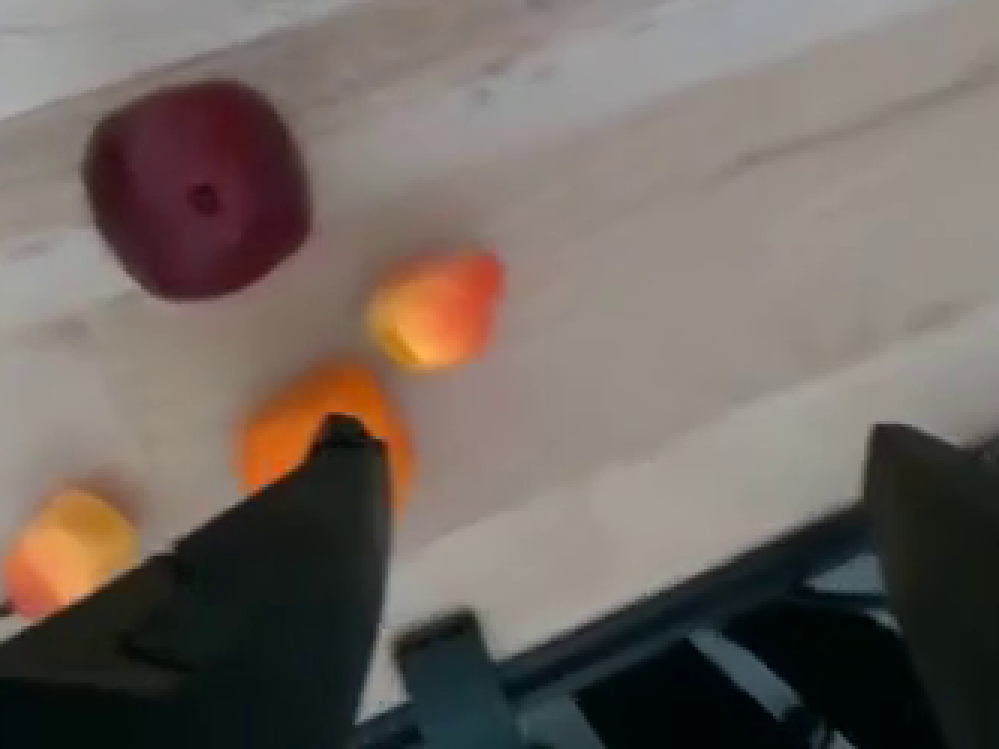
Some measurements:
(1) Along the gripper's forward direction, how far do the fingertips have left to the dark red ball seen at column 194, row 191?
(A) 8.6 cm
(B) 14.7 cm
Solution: A
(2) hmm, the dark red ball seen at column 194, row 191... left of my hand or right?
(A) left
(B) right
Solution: A
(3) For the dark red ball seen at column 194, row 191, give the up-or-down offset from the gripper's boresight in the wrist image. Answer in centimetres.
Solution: up 0.9 cm
